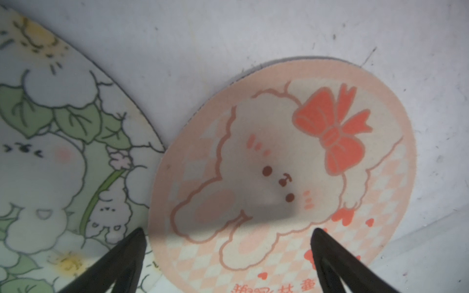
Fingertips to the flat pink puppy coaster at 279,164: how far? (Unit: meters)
0.048 meters
